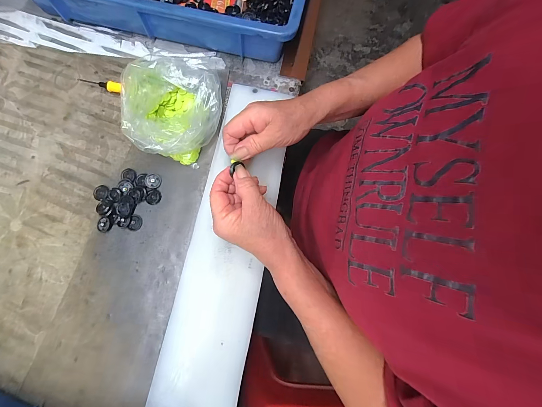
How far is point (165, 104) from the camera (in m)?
0.311
